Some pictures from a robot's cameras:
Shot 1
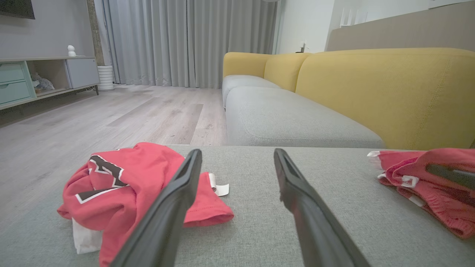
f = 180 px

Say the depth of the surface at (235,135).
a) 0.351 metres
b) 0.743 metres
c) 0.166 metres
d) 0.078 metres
b

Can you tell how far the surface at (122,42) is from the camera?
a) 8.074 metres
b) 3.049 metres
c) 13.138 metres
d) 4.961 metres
b

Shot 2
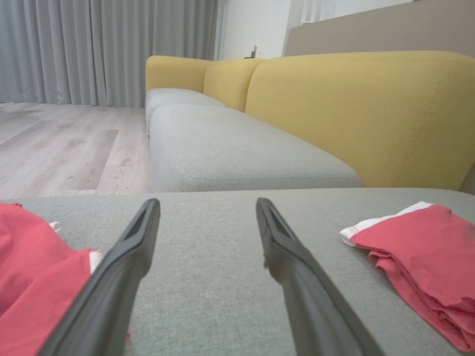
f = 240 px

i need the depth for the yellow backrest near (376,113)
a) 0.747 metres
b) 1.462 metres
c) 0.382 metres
a

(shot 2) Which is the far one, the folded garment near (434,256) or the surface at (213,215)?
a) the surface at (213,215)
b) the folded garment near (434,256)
a

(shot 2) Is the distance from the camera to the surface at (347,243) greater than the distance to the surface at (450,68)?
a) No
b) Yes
a

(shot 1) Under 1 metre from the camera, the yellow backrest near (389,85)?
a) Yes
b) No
a

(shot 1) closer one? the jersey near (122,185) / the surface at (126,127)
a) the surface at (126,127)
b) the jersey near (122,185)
b

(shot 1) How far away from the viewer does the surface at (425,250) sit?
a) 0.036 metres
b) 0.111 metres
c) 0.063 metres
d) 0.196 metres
d

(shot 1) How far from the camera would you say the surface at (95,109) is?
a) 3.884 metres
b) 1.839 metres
b

